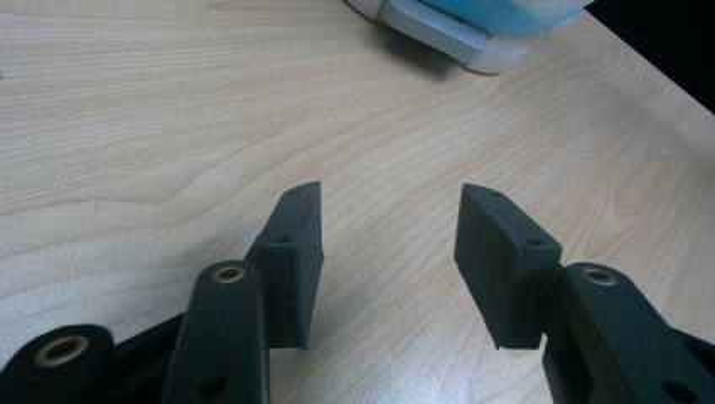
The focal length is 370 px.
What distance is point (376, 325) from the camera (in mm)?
129

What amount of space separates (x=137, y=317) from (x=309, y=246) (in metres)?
0.058

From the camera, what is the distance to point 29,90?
13.0 centimetres

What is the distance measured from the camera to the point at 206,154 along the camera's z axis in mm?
143

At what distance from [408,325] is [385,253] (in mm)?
29

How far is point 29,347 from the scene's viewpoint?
2.06 inches

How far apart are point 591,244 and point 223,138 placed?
20.0 centimetres

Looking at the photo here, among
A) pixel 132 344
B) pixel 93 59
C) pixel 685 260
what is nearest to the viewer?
pixel 132 344

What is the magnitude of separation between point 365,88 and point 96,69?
0.413 ft

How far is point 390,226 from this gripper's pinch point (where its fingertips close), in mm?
45

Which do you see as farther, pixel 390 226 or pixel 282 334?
pixel 390 226

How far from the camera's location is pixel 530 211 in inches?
7.87

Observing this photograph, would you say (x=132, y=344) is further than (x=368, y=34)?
No

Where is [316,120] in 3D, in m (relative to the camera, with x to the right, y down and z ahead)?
(-0.019, -0.039, 0.177)

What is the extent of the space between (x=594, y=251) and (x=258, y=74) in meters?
0.203

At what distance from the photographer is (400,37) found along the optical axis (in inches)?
10.03

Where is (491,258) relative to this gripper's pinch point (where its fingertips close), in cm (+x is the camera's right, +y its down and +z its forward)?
(2.1, 0.7, -2.8)

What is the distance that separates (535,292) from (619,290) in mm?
15

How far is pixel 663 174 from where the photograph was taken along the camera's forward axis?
0.294 m

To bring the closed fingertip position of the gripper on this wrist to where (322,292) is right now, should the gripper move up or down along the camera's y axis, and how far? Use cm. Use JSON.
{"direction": "down", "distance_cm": 2.5}

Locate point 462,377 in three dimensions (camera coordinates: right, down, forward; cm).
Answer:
(3.8, 6.3, 13.0)

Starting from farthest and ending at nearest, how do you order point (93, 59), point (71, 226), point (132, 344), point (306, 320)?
point (93, 59) > point (71, 226) > point (306, 320) > point (132, 344)

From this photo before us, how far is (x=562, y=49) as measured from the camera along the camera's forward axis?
37.2 centimetres

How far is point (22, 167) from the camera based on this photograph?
115 millimetres

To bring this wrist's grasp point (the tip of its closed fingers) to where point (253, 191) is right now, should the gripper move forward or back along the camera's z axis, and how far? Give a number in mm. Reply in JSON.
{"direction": "forward", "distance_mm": 29}

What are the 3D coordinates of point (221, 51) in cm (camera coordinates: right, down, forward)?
(-6.6, -7.4, 17.9)

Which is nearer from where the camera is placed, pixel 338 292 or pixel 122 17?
pixel 338 292
